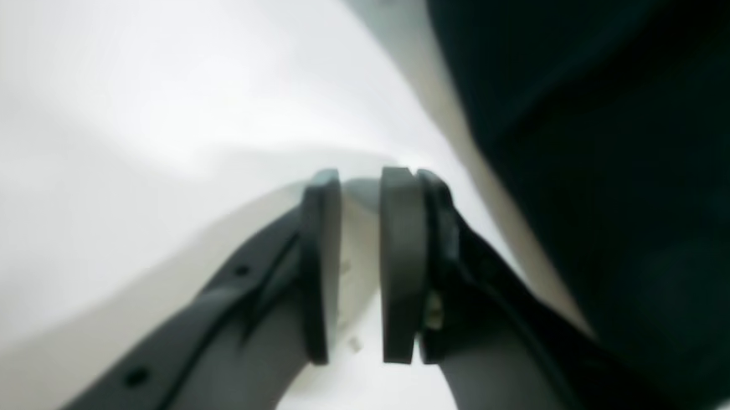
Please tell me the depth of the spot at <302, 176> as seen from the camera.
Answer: 126 mm
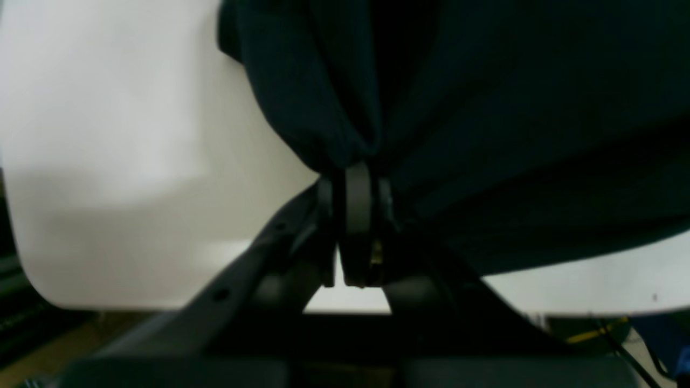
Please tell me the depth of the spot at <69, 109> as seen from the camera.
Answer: 252 mm
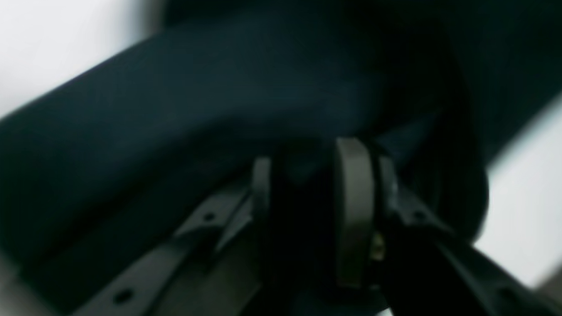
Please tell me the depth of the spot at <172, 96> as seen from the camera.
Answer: 133 mm
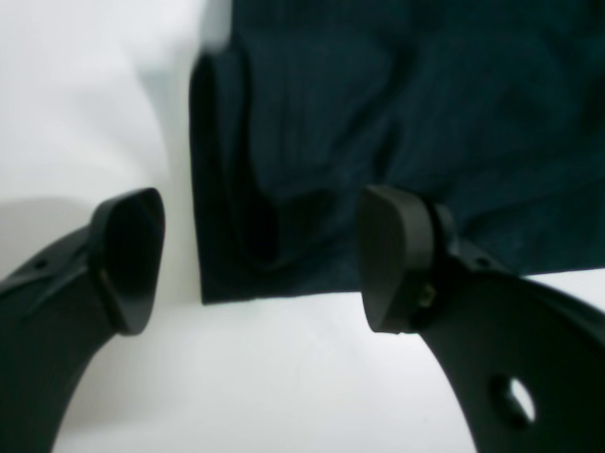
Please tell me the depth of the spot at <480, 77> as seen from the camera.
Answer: 180 mm
